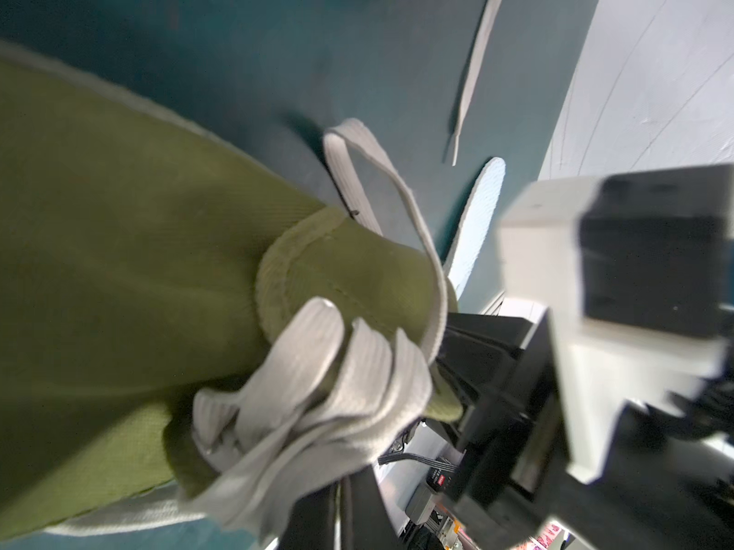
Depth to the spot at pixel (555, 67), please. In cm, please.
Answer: 37 centimetres
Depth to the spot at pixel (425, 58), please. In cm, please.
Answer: 17 centimetres
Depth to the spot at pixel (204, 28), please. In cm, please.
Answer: 8 centimetres
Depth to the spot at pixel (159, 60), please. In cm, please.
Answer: 8 centimetres
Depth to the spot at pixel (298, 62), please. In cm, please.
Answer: 11 centimetres
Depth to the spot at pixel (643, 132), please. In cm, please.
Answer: 46 centimetres
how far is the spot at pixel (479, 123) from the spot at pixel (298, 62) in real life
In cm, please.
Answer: 19 centimetres
